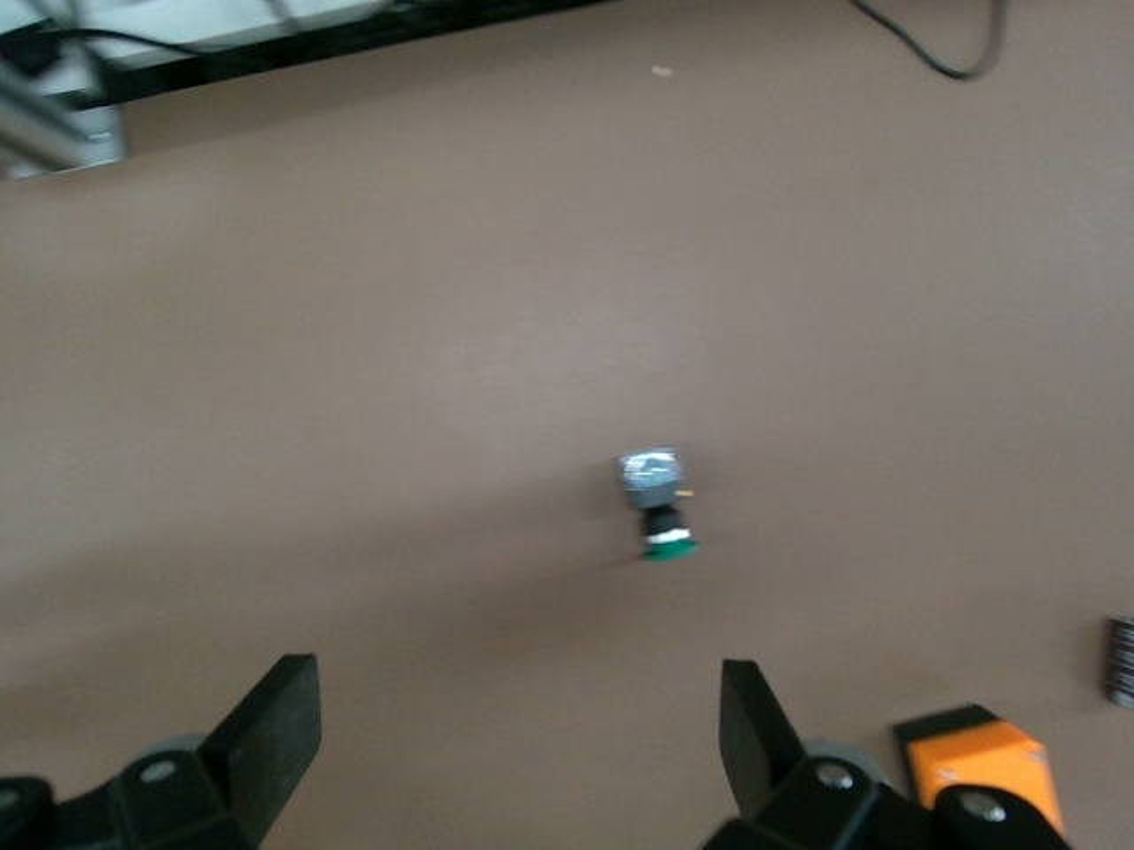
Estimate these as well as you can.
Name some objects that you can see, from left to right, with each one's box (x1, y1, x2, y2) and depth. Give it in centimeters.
small green and silver bottle: [620, 448, 698, 561], 47.9 cm
orange and black box: [893, 705, 1065, 832], 46.9 cm

